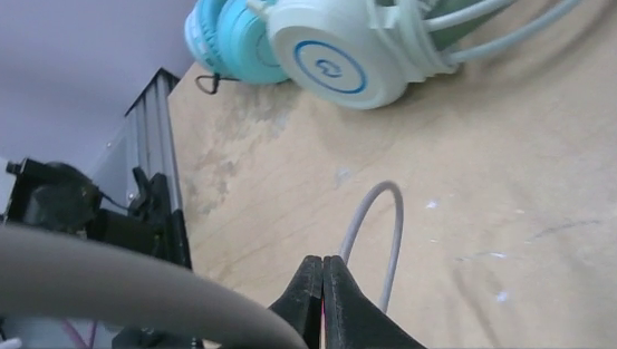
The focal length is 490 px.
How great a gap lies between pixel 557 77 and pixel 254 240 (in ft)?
0.823

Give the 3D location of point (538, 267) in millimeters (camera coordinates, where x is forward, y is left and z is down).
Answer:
(227, -111, 45)

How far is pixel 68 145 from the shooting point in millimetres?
733

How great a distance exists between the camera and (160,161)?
1.928 feet

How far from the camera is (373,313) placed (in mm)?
94

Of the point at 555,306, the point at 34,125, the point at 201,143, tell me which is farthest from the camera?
the point at 34,125

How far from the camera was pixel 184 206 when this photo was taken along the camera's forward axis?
1.674ft

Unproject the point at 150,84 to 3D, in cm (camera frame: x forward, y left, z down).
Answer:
(70.5, 22.3, -12.6)

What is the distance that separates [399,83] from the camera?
304 millimetres

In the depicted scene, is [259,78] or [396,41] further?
[259,78]

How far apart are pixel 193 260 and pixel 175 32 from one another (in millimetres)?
345

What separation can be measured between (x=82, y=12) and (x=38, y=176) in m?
0.293

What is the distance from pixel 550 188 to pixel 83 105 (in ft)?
2.114

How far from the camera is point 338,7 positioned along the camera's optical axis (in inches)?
10.92

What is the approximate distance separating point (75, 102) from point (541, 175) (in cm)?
63.9

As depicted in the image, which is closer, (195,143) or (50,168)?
(50,168)

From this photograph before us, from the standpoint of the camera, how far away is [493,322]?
9.11 inches

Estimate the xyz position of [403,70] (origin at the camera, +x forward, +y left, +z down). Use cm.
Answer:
(29.2, -5.7, -6.1)

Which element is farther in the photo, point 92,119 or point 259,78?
point 92,119

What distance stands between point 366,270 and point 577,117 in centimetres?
14.7

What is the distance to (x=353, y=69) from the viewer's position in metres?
0.309

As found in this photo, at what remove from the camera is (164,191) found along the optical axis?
0.541 metres

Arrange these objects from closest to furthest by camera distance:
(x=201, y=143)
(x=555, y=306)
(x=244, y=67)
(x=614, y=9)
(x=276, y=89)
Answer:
1. (x=555, y=306)
2. (x=614, y=9)
3. (x=244, y=67)
4. (x=276, y=89)
5. (x=201, y=143)
